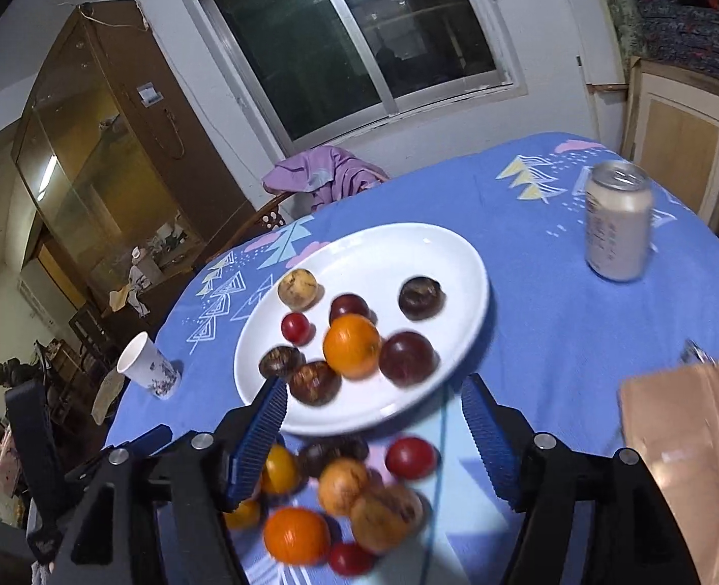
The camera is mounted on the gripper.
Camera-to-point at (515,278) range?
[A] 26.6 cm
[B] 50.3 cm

[A]

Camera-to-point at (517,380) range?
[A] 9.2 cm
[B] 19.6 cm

[B]

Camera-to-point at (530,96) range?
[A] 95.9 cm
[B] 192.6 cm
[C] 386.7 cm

[A]

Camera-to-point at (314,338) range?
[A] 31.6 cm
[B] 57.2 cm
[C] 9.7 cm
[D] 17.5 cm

[A]

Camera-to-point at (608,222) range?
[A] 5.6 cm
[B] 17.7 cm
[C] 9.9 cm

[B]

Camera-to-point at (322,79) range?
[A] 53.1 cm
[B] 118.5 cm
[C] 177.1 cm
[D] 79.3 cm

[B]

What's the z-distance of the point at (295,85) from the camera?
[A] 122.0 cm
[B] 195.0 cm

[A]

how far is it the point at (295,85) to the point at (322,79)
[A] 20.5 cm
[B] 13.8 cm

[B]

